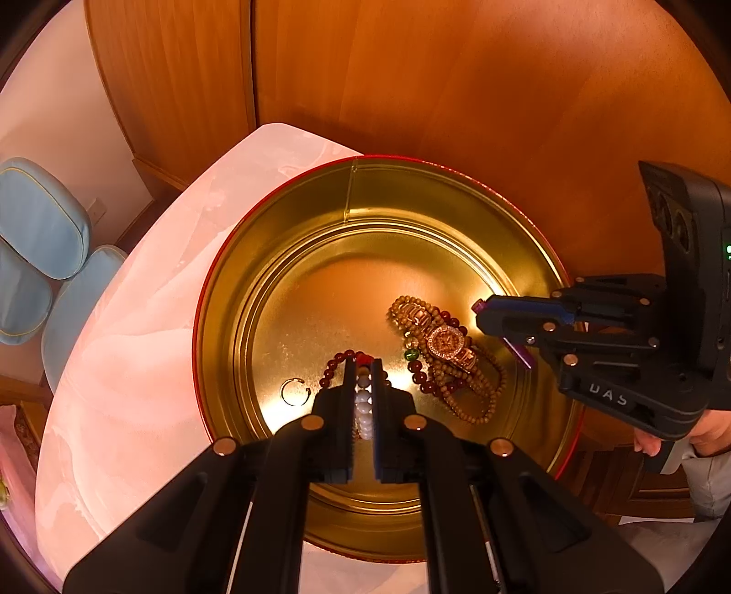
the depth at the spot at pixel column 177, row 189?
Approx. 68.1 cm
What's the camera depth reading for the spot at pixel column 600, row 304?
Approx. 11.9 cm
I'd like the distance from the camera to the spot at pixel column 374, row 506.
Approx. 16.8 cm
